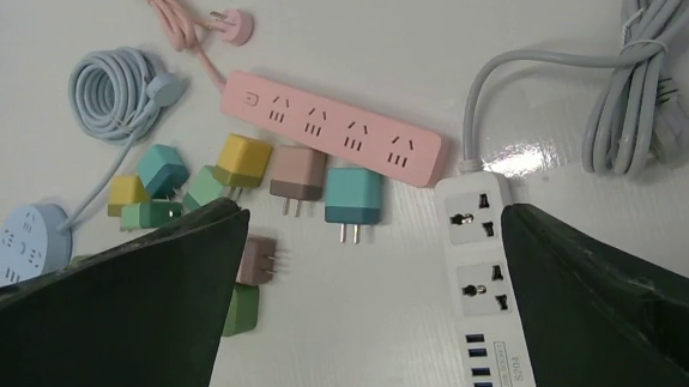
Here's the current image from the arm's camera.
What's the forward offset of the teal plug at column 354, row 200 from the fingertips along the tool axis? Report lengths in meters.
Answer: 0.129 m
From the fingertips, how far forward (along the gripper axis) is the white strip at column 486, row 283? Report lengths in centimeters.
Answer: 5.5 cm
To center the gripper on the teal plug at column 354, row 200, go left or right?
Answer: left
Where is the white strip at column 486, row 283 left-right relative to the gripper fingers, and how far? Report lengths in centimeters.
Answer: 7.5 cm to the right
